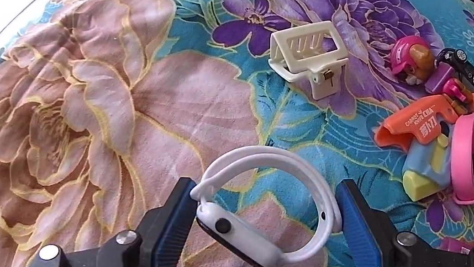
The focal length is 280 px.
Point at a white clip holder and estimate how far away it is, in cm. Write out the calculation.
Pixel: (307, 54)
Edge pixels: (299, 26), (320, 99)
Span in pixels = sqrt((320 - 299)^2 + (99 - 26)^2) = 76 px
Real span ≈ 5.5 cm
Depth = focal length * real span / span in pixels = 280 * 5.5 / 76 = 20.3 cm
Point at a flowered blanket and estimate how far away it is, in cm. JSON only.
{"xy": [76, 84], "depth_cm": 17.1}
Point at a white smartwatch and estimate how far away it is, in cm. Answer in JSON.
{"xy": [272, 212], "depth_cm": 14.7}
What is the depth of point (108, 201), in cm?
13.9
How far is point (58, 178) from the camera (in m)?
0.142
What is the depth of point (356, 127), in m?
0.186
